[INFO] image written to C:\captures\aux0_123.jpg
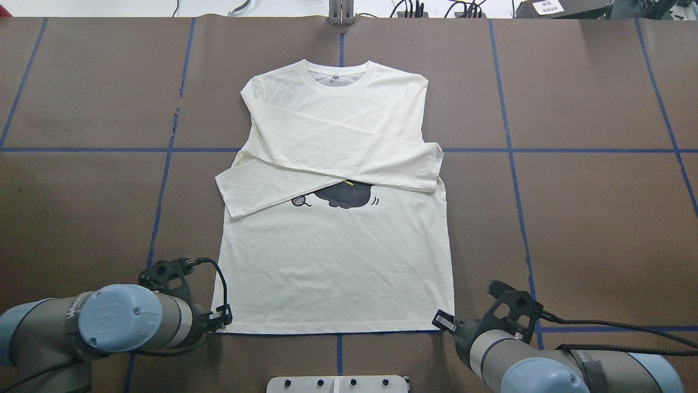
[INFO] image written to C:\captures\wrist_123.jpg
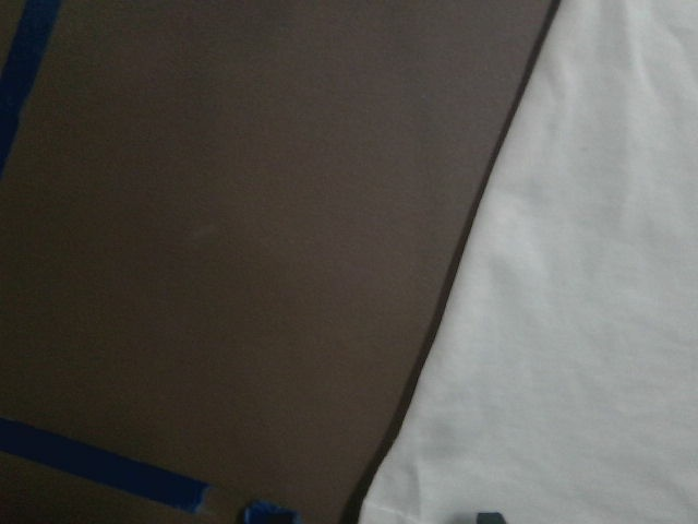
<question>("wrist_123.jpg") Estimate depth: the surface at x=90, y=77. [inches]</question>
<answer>6.0</answer>
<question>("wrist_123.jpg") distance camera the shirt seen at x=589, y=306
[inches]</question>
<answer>6.2</answer>
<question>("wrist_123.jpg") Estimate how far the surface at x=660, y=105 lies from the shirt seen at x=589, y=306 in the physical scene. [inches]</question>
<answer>2.6</answer>
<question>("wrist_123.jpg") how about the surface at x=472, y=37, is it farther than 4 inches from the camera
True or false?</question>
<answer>true</answer>
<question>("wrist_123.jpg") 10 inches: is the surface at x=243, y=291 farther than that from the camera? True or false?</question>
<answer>false</answer>
